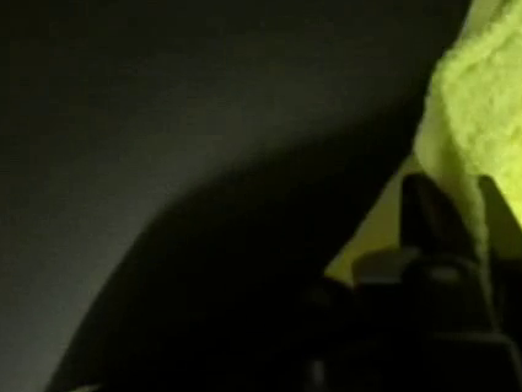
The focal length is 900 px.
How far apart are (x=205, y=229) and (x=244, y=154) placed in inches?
1.06

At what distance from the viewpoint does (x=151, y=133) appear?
25.3cm

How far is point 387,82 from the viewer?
0.223m

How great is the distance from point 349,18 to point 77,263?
116mm

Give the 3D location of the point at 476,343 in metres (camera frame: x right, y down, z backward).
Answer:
(0.025, 0.017, -0.105)

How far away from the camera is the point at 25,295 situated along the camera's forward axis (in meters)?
0.287

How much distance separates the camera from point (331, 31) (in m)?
0.223

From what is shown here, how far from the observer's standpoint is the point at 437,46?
0.215 meters

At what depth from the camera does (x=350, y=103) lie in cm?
22.8

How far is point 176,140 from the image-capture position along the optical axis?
0.823ft

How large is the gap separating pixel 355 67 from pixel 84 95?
8.0cm

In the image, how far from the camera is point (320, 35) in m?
0.225

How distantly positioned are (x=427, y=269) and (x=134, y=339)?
0.167m

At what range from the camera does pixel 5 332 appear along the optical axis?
29.3 centimetres

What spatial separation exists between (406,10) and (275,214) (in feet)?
0.222

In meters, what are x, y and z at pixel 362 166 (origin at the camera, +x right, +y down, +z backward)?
(0.026, -0.008, -0.233)

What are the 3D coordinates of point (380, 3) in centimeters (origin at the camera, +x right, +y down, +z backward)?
(2.9, -4.7, -21.6)
